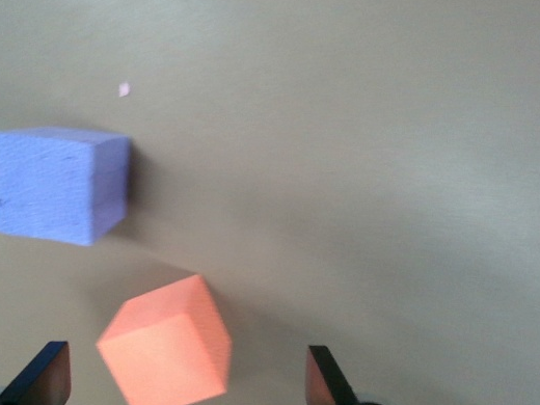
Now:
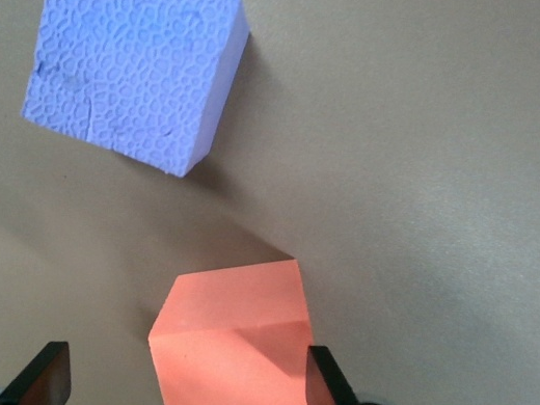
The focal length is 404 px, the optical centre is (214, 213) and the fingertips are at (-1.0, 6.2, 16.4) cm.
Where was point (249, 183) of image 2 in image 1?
[158, 230]
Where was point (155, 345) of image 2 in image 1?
[106, 347]
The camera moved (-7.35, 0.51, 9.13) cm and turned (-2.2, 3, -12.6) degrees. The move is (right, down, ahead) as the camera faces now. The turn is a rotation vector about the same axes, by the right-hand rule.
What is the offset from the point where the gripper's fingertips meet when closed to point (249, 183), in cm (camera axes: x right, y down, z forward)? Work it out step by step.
In image 1: (158, 230)
Lens distortion: small
Without the rotation = (158, 230) rotated by (2.2, -3, 12.6) degrees = (136, 200)
Disparity in x = 136 − 249 = -113 px
Pixels from centre = 136 − 214 = -78 px
Depth = (focal length × move right − pixels from centre × move ahead) ÷ disparity = (404 × (-7.35) − (-78) × 9.13) ÷ (-113) = (-2969.4 − (-712.14)) ÷ (-113) = -2257.26 ÷ (-113) = 20.0 cm
Right of the camera = (x − centre x) × depth ÷ focal length = (249 − 214) × 20.0 ÷ 404 = 1.7 cm
Down from the camera = (y − centre y) × depth ÷ focal length = (183 − 213) × 20.0 ÷ 404 = -1.5 cm
Offset = (right, down, depth) − fingertips = (1.7, -1.5, 20.0) − (-1.0, 6.2, 16.4) = (2.7, -7.7, 3.6) cm
Between the fingers? no
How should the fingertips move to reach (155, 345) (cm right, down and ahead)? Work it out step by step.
In image 1: (106, 347)
Lens distortion: small
Without the rotation = (106, 347) rotated by (2.2, -3, 12.6) degrees = (59, 303)
Disparity in x = 59 − 155 = -96 px
Pixels from centre = 59 − 214 = -155 px
Depth = (focal length × move right − pixels from centre × move ahead) ÷ disparity = (404 × (-7.35) − (-155) × 9.13) ÷ (-96) = (-2969.4 − (-1415.15)) ÷ (-96) = -1554.25 ÷ (-96) = 16.2 cm
Right of the camera = (x − centre x) × depth ÷ focal length = (155 − 214) × 16.2 ÷ 404 = -2.4 cm
Down from the camera = (y − centre y) × depth ÷ focal length = (345 − 213) × 16.2 ÷ 404 = 5.3 cm
Offset = (right, down, depth) − fingertips = (-2.4, 5.3, 16.2) − (-1.0, 6.2, 16.4) = (-1.4, -0.9, -0.2) cm
Between the fingers? yes
